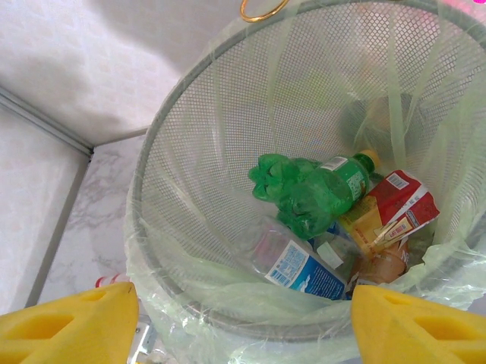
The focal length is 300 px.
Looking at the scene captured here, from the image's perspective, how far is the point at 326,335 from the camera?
136 mm

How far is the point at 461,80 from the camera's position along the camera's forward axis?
0.592ft

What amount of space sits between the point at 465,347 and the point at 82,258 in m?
0.757

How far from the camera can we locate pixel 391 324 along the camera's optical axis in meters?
0.070

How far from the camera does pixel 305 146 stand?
1.307 ft

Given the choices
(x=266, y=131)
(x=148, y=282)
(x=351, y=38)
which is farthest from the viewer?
(x=266, y=131)

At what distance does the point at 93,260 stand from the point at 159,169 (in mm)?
496

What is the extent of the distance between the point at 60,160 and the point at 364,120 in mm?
828

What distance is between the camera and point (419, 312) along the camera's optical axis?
70 millimetres

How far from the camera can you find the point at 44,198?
2.600 feet

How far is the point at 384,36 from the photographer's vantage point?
0.784 feet

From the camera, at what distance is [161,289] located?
0.608 ft

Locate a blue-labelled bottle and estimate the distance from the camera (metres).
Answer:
(296, 267), 0.272 metres

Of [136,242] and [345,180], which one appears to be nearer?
[136,242]

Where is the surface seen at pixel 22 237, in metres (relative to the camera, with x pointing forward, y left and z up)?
(0.732, 0.545, -0.132)

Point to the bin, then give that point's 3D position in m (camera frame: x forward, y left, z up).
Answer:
(163, 129), at (0.279, 0.074, 0.052)

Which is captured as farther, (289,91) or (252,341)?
(289,91)

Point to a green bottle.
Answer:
[319,193]

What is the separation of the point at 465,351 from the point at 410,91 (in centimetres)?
24.3

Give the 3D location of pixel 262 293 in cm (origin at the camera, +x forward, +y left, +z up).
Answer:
(16.9, -1.1, -6.2)
